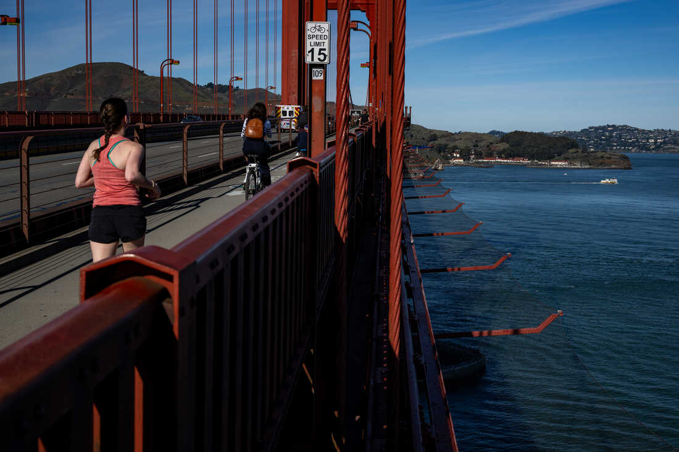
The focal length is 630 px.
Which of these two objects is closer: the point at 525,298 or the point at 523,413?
the point at 523,413

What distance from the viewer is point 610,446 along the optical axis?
39.3 metres

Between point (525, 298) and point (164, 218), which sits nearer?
point (164, 218)

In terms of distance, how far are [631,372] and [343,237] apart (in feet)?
151

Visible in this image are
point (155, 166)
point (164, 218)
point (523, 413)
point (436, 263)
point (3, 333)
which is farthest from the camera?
point (436, 263)

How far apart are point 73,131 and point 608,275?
192 ft

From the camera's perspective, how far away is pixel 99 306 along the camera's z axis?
1137 mm

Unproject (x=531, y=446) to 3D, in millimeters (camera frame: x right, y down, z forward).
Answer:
(11579, 13271, 38094)

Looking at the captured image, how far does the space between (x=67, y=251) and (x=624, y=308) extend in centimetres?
5099

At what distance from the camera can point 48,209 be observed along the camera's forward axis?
8.97 meters

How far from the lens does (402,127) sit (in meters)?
4.43

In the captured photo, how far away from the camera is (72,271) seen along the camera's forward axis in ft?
23.1

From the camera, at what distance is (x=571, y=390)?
146 ft

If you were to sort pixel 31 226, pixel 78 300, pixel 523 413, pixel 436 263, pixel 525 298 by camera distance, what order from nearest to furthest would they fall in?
pixel 78 300
pixel 31 226
pixel 523 413
pixel 525 298
pixel 436 263

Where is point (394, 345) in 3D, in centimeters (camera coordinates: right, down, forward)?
(40, 86, 458)

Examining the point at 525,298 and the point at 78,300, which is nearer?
the point at 78,300

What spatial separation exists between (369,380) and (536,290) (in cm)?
5145

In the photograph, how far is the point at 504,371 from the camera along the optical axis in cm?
4481

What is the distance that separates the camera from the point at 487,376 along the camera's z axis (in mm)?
43031

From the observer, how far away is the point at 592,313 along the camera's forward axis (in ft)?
168

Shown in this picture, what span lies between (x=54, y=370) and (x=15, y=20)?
36260 millimetres

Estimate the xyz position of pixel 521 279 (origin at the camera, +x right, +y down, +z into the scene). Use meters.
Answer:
(16.44, 4.86, 57.22)

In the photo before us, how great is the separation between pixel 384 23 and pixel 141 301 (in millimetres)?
15899
